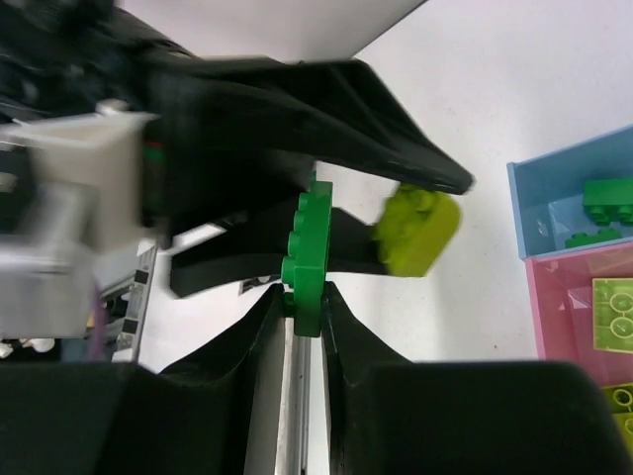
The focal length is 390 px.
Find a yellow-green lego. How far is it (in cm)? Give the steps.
Position in the image: (418, 223)
Edge pixels: (386, 266), (437, 192)
Span in the image = sqrt((437 - 386)^2 + (266 - 192)^2) = 90 px
True span ≈ 4.5 cm
Distance from the camera = focal length * true span / span in the image = 390 * 4.5 / 90 = 19.5 cm
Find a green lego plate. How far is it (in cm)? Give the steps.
Position in the image: (611, 292)
Edge pixels: (612, 278), (612, 350)
Span in the image = 350 - 278 = 72 px
True span ≈ 4.6 cm
Distance from the camera = focal length * true span / span in the image = 390 * 4.6 / 72 = 24.9 cm
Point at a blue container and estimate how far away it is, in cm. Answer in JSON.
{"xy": [546, 183], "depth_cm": 29.2}
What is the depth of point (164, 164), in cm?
14.3
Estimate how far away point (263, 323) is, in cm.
10.0
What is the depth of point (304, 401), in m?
0.44
